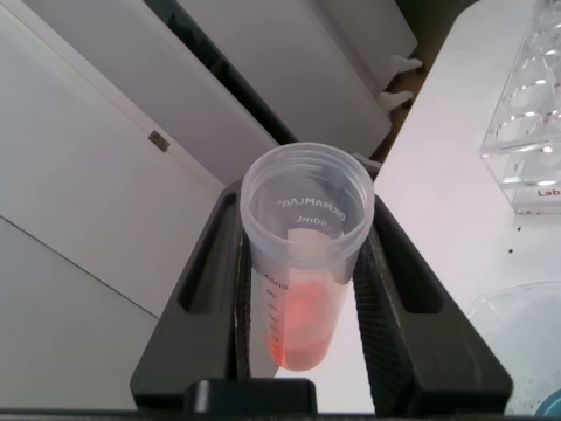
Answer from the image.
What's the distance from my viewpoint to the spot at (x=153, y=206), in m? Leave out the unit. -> 0.823
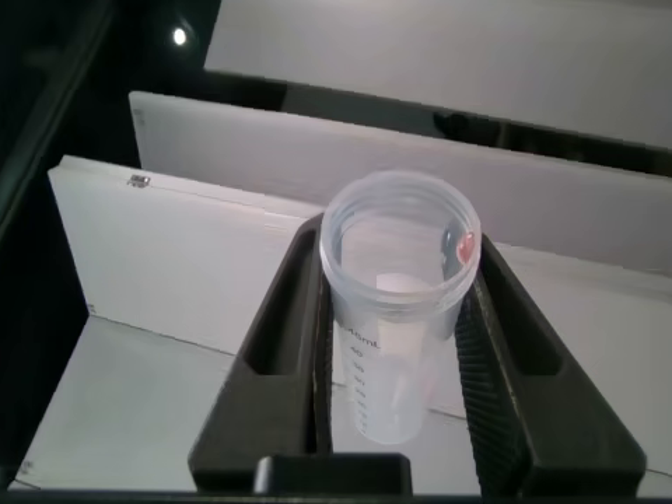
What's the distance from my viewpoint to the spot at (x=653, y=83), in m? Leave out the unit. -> 1.274
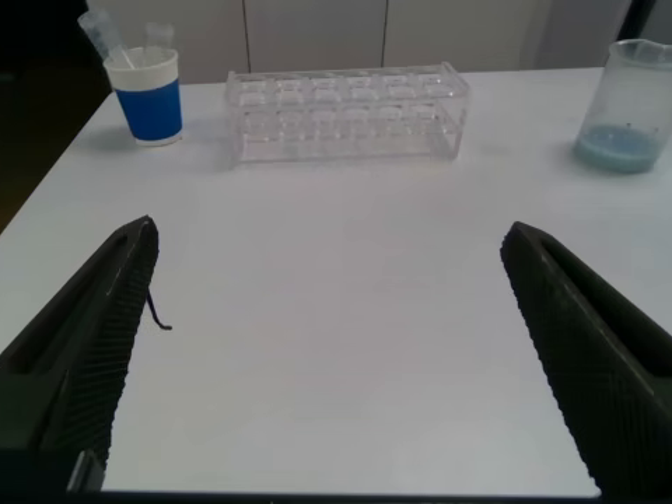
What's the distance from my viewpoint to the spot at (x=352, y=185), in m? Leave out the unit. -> 0.445
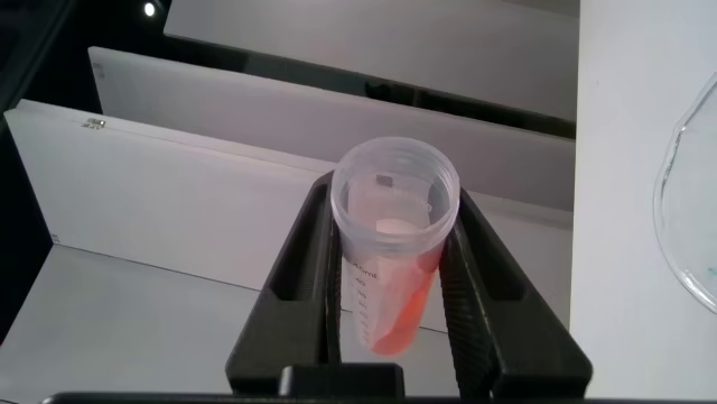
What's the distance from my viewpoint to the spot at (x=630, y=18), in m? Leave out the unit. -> 0.309
